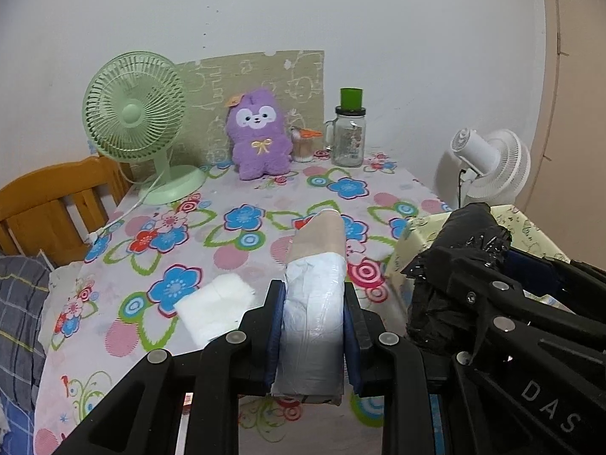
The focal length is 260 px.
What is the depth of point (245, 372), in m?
0.066
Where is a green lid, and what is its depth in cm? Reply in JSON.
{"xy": [352, 99], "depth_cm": 54.1}
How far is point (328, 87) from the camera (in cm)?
64.0
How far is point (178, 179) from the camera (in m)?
0.550
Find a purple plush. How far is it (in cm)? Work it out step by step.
Location: (257, 136)
Edges: (229, 140), (287, 128)
Size in pixels = sqrt((287 - 229)**2 + (140 - 128)**2) = 59 px
Physical size ~ 13.7 cm
Distance from the camera = focal length * physical size / size in pixels = 260 * 13.7 / 59 = 60.4 cm
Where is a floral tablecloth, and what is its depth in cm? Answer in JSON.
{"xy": [179, 247], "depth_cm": 39.1}
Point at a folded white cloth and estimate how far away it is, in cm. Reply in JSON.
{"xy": [217, 306], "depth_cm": 27.0}
